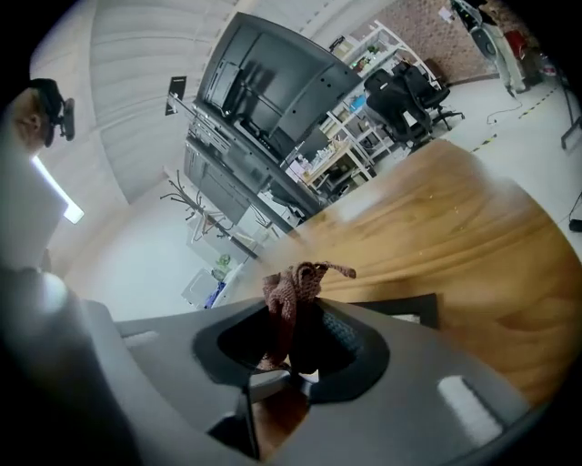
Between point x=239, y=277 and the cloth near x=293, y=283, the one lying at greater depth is point x=239, y=277.
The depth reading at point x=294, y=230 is 0.647 meters.
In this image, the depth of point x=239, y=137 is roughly 0.456 meters.
